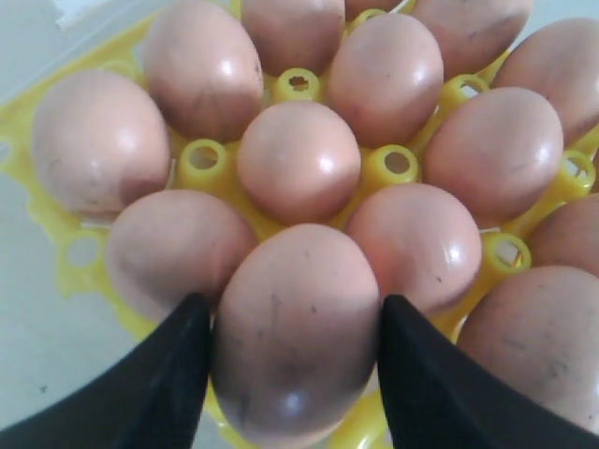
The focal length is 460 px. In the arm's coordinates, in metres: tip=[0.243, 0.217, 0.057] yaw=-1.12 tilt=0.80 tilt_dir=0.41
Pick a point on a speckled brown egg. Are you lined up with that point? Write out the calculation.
Speckled brown egg: at (296, 337)
Going straight down, the gripper lands at: (295, 327)
Gap right in the picture ≈ -0.002 m
Gap up in the picture ≈ -0.006 m
Picture right, in the arm's axes = (cos(yaw), sin(yaw)) = (cos(-1.12), sin(-1.12)) = (0.436, -0.900)
Picture up, in the arm's axes = (-sin(yaw), cos(yaw)) = (0.900, 0.436)
Move = gap right * picture right + gap up * picture up = -0.002 * (0.436, -0.900) + (-0.006) * (0.900, 0.436) = (-0.006, -0.001) m
Target = tip + move = (0.243, 0.217) + (-0.006, -0.001) = (0.237, 0.216) m
Distance to move = sqrt((-0.006)^2 + (-0.001)^2) = 0.006 m
Lined up (within 0.02 m)? 0.006 < 0.02, so yes
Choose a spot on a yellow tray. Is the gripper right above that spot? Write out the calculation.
Yellow tray: at (65, 253)
Going straight down, the gripper lands at: (295, 327)
Gap right in the picture ≈ -0.073 m
Gap up in the picture ≈ 0.026 m
Picture right, in the arm's axes = (cos(yaw), sin(yaw)) = (cos(-1.12), sin(-1.12)) = (0.436, -0.900)
Picture up, in the arm's axes = (-sin(yaw), cos(yaw)) = (0.900, 0.436)
Move = gap right * picture right + gap up * picture up = -0.073 * (0.436, -0.900) + 0.026 * (0.900, 0.436) = (-0.008, 0.077) m
Target = tip + move = (0.243, 0.217) + (-0.008, 0.077) = (0.235, 0.294) m
Distance to move = sqrt((-0.008)^2 + 0.077^2) = 0.077 m
Lined up (within 0.02 m)? 0.077 >= 0.02, so no
